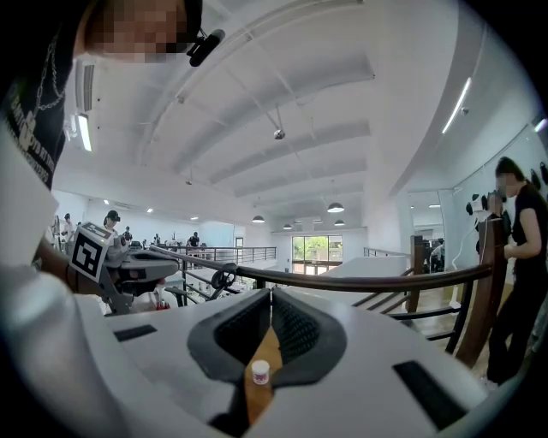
how far away is the spot at pixel 259,123 from the camera in this shot
In cm, please. No need to be exact. Number only.
Answer: 240
Distance from camera to the spot at pixel 300,239 minus distance to the spot at pixel 336,287: what is it (cm)? No need to be exact. Number only.
Answer: 591
What's the front-to-back distance from the spot at pixel 250,121 to the spot at pixel 332,128, relative to the camera (cm)? No need to be exact. Number only.
Answer: 33
What's the distance between the spot at pixel 314,109 and the spot at pixel 168,296 (cm)? No need to be exact. Number only.
Answer: 453
